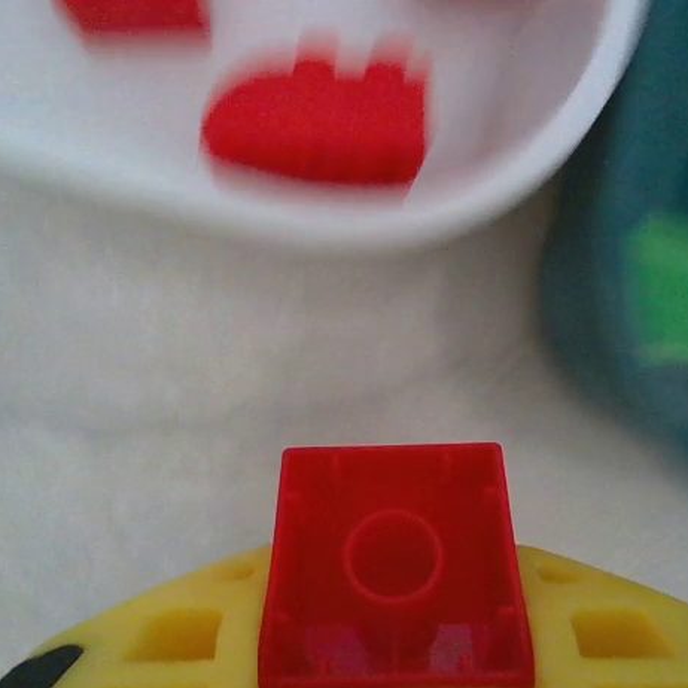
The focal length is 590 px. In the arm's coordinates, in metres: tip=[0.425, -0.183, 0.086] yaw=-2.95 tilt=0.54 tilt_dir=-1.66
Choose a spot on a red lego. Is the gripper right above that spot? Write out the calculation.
Red lego: pixel (356, 544)
Going straight down, the gripper lands at: (397, 580)
Offset right in the image ≈ -0.010 m
Offset up in the image ≈ 0.013 m
Image right, in the arm's axes = (cos(yaw), sin(yaw)) = (cos(-2.95), sin(-2.95)) = (-0.982, -0.190)
Image up, in the arm's axes = (-sin(yaw), cos(yaw)) = (0.190, -0.982)
Move = offset right × image right + offset up × image up = -0.010 × (-0.982, -0.190) + 0.013 × (0.190, -0.982) = (0.012, -0.011) m
Goal = tip + move = (0.425, -0.183) + (0.012, -0.011) = (0.437, -0.194) m
Length of the move = √(0.012² + (-0.011)²) = 0.016 m
Lined up (within 0.02 m)? 0.016 < 0.02, so yes
